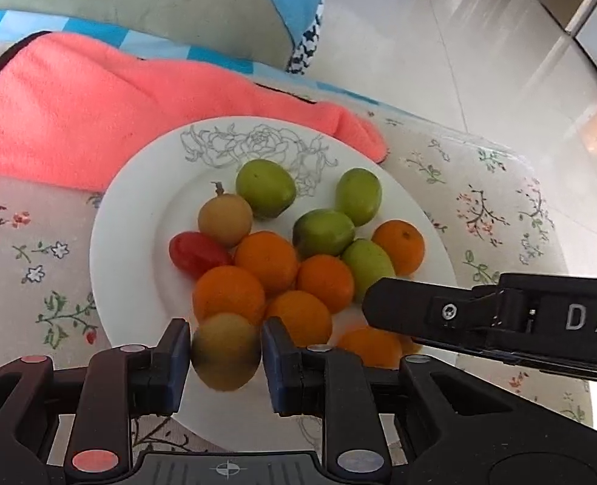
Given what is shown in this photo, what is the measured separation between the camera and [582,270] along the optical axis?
956 millimetres

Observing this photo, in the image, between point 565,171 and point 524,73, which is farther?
point 524,73

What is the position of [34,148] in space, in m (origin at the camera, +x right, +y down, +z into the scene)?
(-0.140, -0.050, 0.209)

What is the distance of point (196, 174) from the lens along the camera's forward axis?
245mm

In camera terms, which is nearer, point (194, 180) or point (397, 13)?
point (194, 180)

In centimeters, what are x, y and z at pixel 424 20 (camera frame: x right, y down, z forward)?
(47.1, -76.7, 142.4)

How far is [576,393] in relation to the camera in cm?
27.7

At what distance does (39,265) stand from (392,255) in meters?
0.185

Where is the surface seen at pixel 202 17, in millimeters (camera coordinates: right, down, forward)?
(-74, -186, 335)

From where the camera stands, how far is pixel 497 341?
106 mm

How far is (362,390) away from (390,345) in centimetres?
11.8

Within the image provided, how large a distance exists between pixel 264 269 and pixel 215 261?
0.075ft

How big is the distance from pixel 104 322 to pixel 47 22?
0.284 metres

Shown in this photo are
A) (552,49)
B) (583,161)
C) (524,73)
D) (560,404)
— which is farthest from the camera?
(552,49)

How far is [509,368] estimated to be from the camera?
0.267 metres

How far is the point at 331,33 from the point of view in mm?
1120

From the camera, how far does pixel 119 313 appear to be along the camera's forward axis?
18.3 cm

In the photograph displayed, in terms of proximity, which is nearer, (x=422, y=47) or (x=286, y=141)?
(x=286, y=141)

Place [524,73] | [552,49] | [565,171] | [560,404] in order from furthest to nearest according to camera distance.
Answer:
1. [552,49]
2. [524,73]
3. [565,171]
4. [560,404]

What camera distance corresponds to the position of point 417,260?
9.91 inches

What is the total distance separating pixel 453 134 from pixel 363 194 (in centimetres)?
18.6

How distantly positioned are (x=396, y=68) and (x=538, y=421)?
1.180 m

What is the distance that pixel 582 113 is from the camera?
160.1cm
